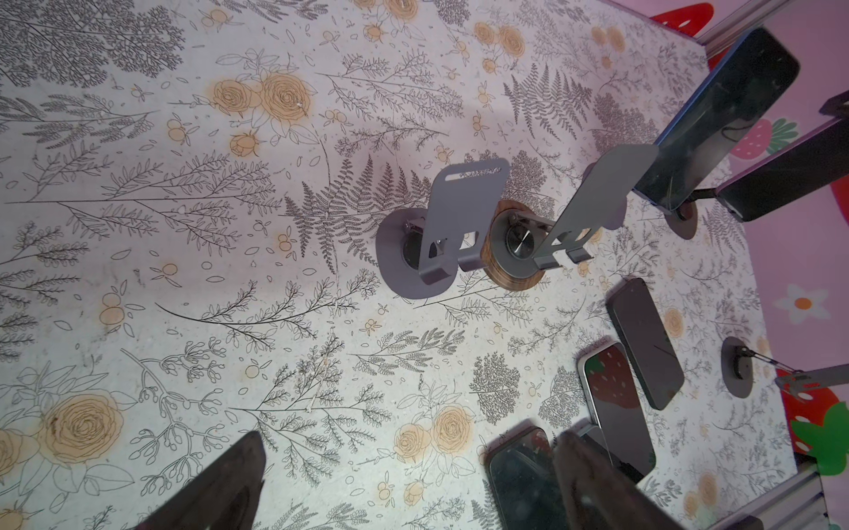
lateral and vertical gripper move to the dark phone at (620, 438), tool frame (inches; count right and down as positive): 9, 8
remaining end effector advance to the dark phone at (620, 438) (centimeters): 16
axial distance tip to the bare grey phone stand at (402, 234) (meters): 0.21
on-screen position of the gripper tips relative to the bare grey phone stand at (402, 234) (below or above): below
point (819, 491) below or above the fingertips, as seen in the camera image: below
